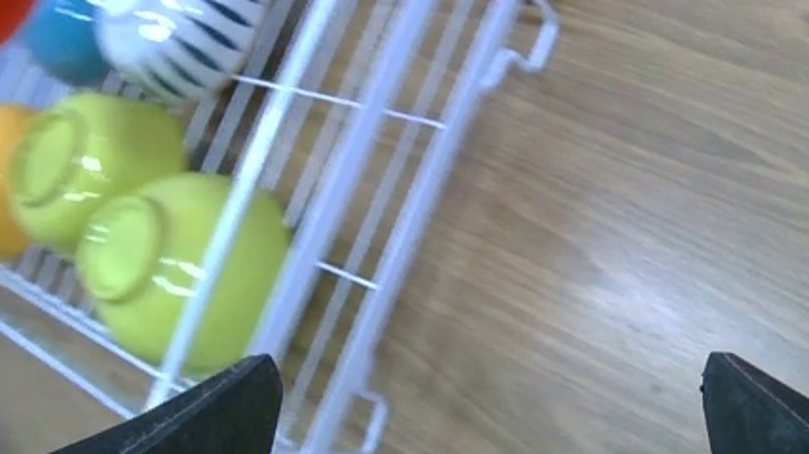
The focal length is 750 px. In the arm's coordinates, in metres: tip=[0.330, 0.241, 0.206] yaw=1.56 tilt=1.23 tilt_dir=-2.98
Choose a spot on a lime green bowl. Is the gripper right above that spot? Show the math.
Lime green bowl: pixel (97, 145)
Spot straight below the gripper: (701, 449)
Offset right in the picture ≈ -0.299 m
Offset up in the picture ≈ 0.171 m
Picture right, in the arm's axes = (cos(yaw), sin(yaw)) = (cos(1.56), sin(1.56)) = (0.011, 1.000)
Picture up, in the arm's axes = (-sin(yaw), cos(yaw)) = (-1.000, 0.011)
Move = offset right × picture right + offset up × picture up = -0.299 × (0.011, 1.000) + 0.171 × (-1.000, 0.011) = (-0.174, -0.297) m
Target = tip + move = (0.330, 0.241) + (-0.174, -0.297) = (0.156, -0.056) m
Length of the move = √((-0.174)² + (-0.297)²) = 0.344 m
Lined up (within 0.02 m)? 0.344 ≥ 0.02, so no
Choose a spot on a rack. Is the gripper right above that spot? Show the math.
Rack: pixel (319, 137)
Spot straight below the gripper: (701, 449)
Offset right in the picture ≈ -0.219 m
Offset up in the picture ≈ 0.199 m
Picture right, in the arm's axes = (cos(yaw), sin(yaw)) = (cos(1.56), sin(1.56)) = (0.011, 1.000)
Picture up, in the arm's axes = (-sin(yaw), cos(yaw)) = (-1.000, 0.011)
Move = offset right × picture right + offset up × picture up = -0.219 × (0.011, 1.000) + 0.199 × (-1.000, 0.011) = (-0.201, -0.217) m
Target = tip + move = (0.330, 0.241) + (-0.201, -0.217) = (0.129, 0.024) m
Length of the move = √((-0.201)² + (-0.217)²) = 0.296 m
Lined up (within 0.02 m)? 0.296 ≥ 0.02, so no
